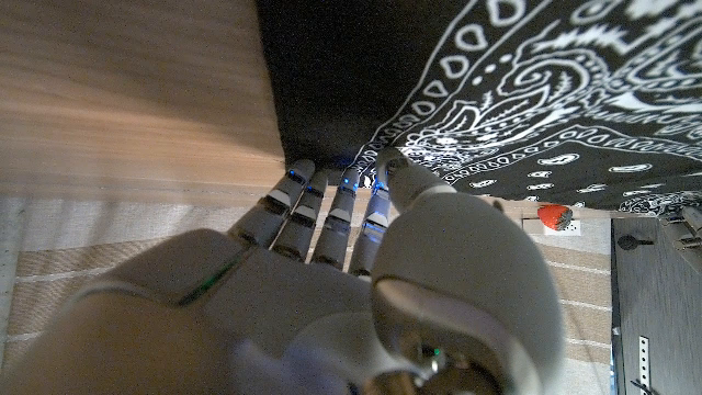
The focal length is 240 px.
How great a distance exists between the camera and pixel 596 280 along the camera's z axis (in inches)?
30.19

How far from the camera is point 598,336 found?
748 mm

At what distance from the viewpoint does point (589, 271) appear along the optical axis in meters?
0.767

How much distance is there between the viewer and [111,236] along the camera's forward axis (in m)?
0.525

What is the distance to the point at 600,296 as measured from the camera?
2.503 feet

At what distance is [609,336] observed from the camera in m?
0.752

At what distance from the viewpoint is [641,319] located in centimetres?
134.6

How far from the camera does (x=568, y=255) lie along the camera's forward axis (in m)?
0.768

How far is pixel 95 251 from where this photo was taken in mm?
517
